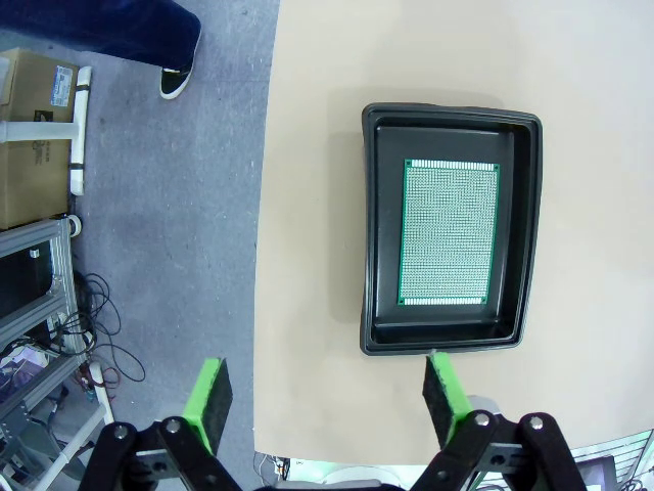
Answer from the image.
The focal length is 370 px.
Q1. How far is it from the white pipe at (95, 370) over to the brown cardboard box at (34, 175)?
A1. roughly 0.908m

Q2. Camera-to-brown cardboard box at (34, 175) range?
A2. roughly 0.952m

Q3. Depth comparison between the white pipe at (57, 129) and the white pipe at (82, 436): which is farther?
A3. the white pipe at (82, 436)

